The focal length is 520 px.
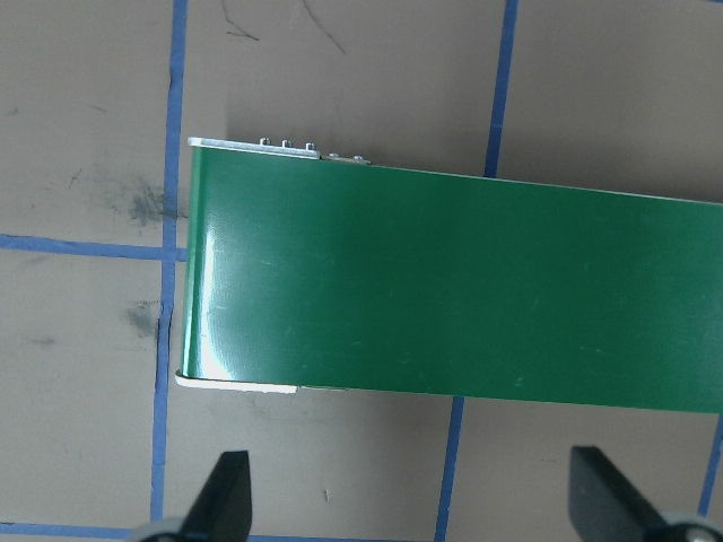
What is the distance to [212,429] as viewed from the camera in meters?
0.43

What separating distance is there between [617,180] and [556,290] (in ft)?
0.43

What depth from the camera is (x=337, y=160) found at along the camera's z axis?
33.6cm

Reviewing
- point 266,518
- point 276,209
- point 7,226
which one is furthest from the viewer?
point 266,518

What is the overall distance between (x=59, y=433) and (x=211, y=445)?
12.0 cm

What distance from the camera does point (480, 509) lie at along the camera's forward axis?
0.46 metres

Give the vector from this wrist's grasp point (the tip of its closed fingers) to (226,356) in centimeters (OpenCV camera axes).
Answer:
(-10.4, -0.2, 18.5)

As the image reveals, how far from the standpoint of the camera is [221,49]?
382 mm

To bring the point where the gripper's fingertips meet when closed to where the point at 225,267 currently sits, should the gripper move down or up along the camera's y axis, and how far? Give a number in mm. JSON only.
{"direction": "up", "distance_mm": 60}

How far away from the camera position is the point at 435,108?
40.1 centimetres

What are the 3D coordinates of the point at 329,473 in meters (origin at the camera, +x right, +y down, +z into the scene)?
(-0.031, 0.172, 0.440)

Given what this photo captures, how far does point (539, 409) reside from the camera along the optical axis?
1.463 ft

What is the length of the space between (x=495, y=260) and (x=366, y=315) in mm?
94

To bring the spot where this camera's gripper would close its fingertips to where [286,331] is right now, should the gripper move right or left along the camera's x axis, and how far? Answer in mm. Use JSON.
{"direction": "left", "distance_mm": 65}

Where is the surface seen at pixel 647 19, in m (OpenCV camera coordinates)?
(0.219, -0.195, 0.405)

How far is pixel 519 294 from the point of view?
356mm

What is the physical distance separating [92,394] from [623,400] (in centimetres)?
40.3

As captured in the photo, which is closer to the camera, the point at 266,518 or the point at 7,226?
the point at 7,226

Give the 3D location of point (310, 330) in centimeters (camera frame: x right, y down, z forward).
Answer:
(-3.8, 4.0, 34.8)

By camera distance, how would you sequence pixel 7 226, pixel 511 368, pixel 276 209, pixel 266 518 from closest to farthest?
pixel 276 209 → pixel 511 368 → pixel 7 226 → pixel 266 518

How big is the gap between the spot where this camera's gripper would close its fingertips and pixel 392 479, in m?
0.31

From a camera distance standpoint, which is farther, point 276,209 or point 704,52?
point 704,52

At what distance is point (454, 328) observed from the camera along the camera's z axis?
0.35 metres

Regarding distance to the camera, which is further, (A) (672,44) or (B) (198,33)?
(A) (672,44)

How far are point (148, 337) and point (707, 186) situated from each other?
469mm

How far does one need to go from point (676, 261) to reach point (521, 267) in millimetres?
111

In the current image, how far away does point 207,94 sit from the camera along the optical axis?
0.39 metres
